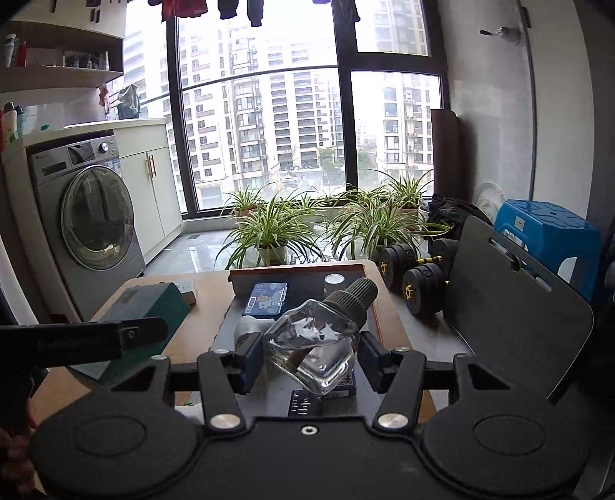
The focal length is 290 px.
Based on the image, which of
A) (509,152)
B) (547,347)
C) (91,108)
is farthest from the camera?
(91,108)

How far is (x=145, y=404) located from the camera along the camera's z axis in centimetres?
5.6

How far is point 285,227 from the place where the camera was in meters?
1.34

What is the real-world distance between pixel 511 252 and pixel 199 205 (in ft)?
6.69

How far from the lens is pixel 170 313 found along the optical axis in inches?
7.74

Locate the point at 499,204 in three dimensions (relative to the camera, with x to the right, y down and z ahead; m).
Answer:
(0.968, -0.337, 1.209)

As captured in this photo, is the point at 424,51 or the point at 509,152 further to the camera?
the point at 424,51

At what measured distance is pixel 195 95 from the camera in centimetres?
166.3

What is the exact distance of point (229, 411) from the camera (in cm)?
6.1

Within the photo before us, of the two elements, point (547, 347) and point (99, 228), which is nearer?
point (547, 347)

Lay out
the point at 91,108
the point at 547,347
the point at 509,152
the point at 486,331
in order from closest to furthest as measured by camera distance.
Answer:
the point at 547,347 → the point at 486,331 → the point at 509,152 → the point at 91,108

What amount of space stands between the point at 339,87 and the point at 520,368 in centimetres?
182.0

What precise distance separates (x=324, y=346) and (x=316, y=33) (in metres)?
2.10

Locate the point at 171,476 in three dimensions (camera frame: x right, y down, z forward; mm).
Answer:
(-25, 37, 37)

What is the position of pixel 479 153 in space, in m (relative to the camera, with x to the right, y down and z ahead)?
(0.970, -0.670, 1.344)

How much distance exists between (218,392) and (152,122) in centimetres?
199.5

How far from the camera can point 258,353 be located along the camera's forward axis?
0.12m

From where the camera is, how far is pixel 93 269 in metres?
1.00

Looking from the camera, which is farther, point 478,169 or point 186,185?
point 186,185

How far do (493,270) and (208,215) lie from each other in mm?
1899

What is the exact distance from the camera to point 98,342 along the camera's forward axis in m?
0.12

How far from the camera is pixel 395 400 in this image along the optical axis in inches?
2.58

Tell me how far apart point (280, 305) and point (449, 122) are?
5.368 ft
